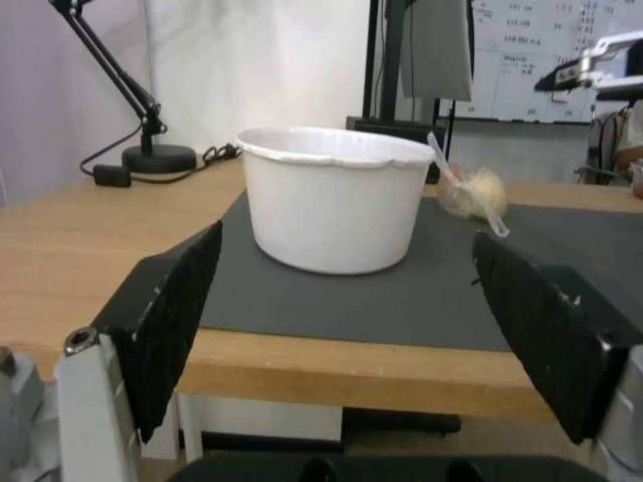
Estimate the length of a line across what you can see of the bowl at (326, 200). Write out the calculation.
Physical span ≈ 18.6 cm
Opposite edges: (247, 193), (417, 209)
Span in pixels = √((417 - 247)² + (209 - 193)²) = 171 px
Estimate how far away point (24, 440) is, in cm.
6.9
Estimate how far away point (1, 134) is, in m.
0.810
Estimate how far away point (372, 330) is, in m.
0.280
